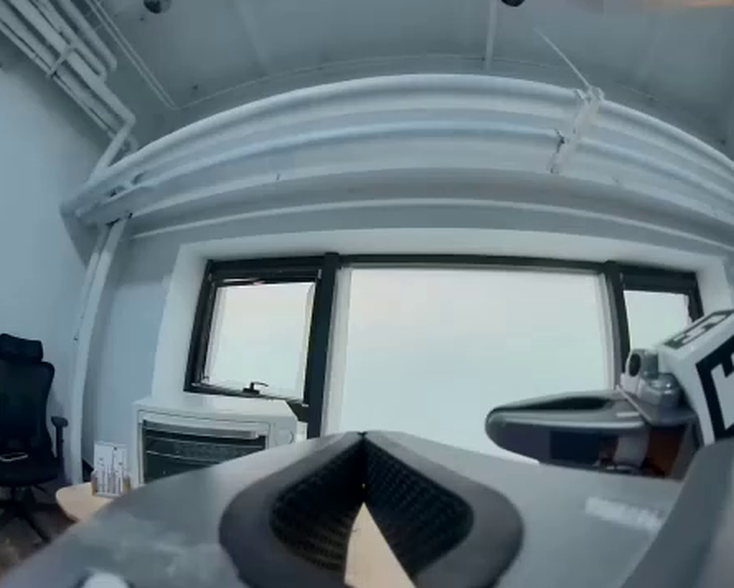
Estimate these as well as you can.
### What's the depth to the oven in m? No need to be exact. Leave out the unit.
0.5

